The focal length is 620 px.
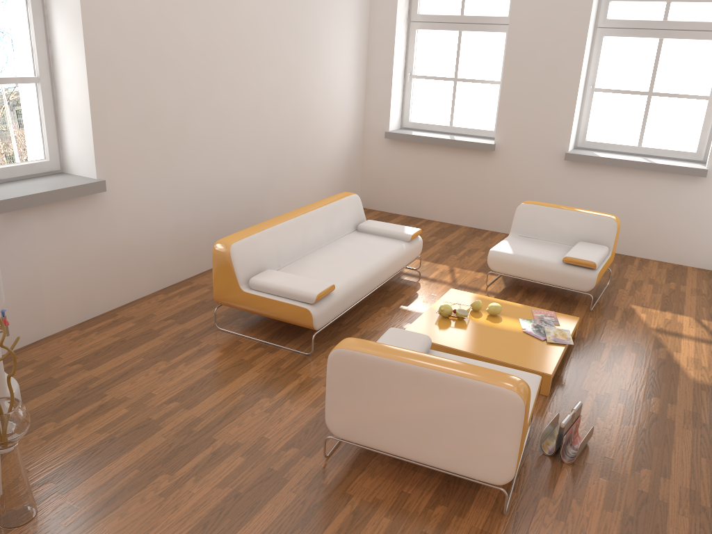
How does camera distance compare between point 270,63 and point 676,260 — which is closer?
point 270,63

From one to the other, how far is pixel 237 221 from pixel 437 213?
2.70 meters

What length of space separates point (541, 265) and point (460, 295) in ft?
2.70

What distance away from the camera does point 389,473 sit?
3.01 m

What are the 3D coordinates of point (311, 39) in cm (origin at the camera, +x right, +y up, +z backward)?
(-45, 230, -622)

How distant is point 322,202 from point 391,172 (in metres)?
2.45

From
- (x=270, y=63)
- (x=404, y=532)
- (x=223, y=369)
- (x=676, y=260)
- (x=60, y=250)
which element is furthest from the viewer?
(x=676, y=260)

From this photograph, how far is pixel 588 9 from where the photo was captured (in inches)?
240

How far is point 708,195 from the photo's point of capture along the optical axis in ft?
19.8

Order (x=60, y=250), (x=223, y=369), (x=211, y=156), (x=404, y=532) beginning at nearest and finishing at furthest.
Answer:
1. (x=404, y=532)
2. (x=223, y=369)
3. (x=60, y=250)
4. (x=211, y=156)

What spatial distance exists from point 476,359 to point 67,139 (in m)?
3.17

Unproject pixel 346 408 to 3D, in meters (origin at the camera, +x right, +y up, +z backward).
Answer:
(-0.04, -0.66, -2.89)

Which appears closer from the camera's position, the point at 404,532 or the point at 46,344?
the point at 404,532

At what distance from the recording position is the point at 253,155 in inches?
227

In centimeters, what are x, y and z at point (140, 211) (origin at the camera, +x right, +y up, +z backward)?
(-164, 42, -467)

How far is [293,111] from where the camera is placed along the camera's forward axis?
6197mm

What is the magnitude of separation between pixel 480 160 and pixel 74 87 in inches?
173

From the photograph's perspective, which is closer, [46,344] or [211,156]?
[46,344]

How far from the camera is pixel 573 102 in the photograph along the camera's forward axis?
6.39m

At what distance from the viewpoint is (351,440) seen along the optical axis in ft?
9.65

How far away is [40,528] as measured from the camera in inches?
101

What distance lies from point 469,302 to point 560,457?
169 centimetres

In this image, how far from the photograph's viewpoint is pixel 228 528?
8.58ft
